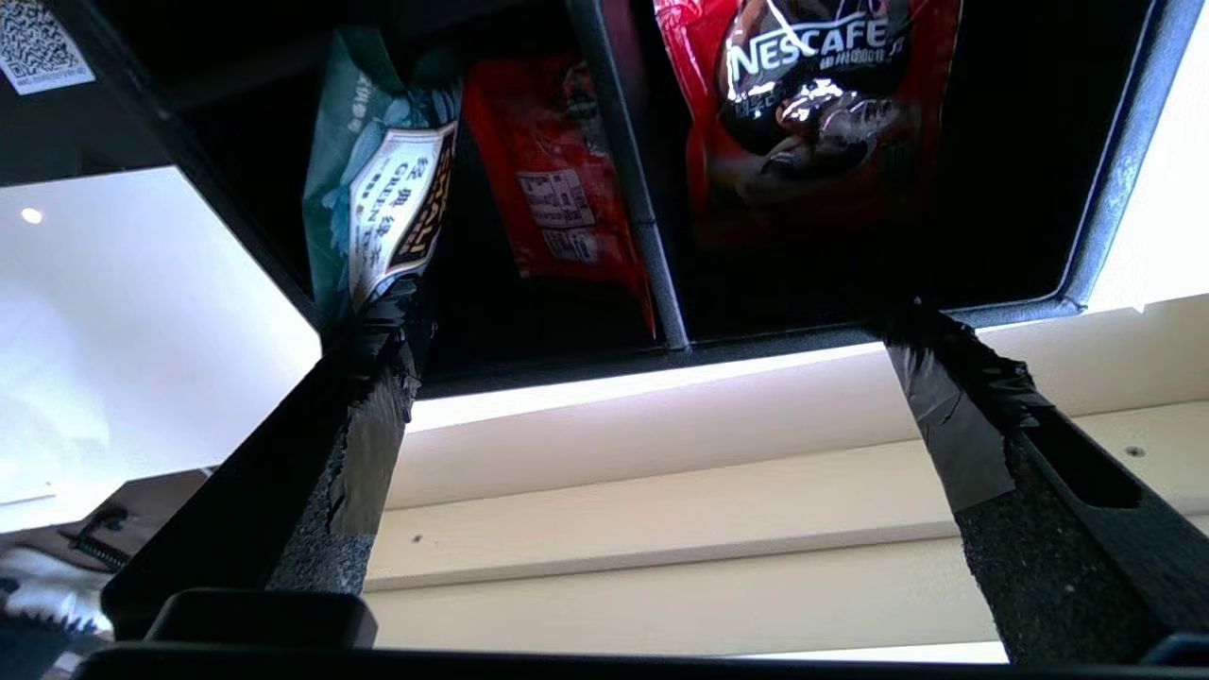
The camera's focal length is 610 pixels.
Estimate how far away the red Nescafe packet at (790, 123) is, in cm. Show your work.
Actual span ≈ 5.7 cm
Edge pixels: (693, 123), (939, 123)
Span in the image = 939 − 693 = 246 px
Distance = focal length × actual span / span in the image = 610 × 5.7 / 246 = 14.1 cm
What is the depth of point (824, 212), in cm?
15.6
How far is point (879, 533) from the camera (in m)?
0.34
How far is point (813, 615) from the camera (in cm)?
32.9
